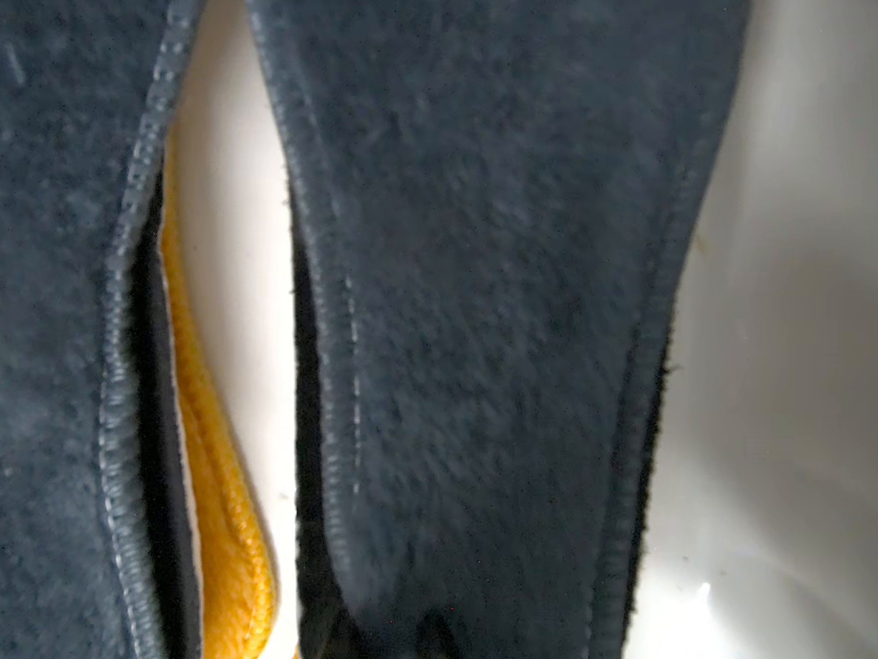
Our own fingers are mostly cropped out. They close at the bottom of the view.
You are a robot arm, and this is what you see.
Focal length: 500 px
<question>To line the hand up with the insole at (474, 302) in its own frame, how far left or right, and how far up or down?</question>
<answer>11 mm right, then 61 mm up</answer>
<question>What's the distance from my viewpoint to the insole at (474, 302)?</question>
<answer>74 mm</answer>
